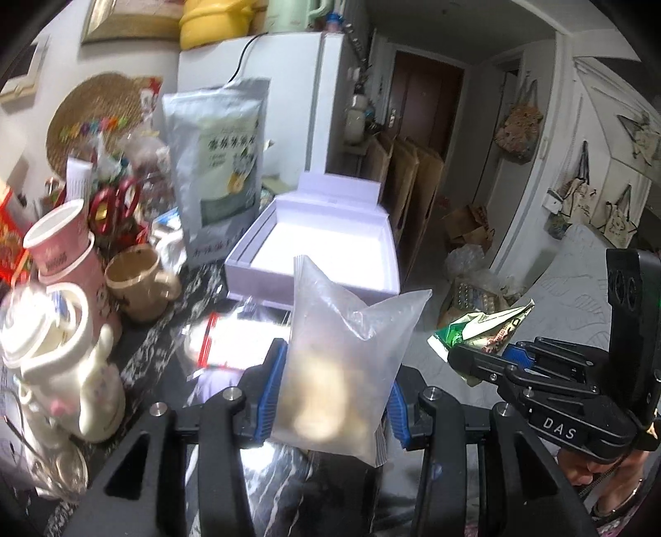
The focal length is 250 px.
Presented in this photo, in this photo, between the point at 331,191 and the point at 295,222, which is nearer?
the point at 295,222

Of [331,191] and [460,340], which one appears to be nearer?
[460,340]

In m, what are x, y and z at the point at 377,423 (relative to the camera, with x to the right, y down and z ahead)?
(0.021, 0.061, 0.094)

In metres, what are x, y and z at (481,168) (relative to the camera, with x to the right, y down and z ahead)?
(1.606, -1.174, 2.143)

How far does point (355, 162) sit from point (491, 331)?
50.28 inches

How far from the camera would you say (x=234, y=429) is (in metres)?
0.063

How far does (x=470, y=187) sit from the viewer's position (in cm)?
239.1

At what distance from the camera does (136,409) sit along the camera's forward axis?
0.606 feet

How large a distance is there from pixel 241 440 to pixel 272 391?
0.93 inches

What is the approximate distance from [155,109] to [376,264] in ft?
2.390

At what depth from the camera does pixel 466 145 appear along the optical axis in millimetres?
2415

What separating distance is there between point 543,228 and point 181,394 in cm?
176.3

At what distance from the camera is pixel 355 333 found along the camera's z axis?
0.303 feet

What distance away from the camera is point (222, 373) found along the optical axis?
0.697 feet

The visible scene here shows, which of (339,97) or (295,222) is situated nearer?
(295,222)

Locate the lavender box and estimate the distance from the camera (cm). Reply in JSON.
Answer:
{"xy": [265, 244], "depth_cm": 43.3}

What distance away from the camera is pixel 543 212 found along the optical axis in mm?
1057

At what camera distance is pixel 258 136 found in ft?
1.187

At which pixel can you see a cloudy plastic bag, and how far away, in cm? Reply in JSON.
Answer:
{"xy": [347, 359], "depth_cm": 9.1}
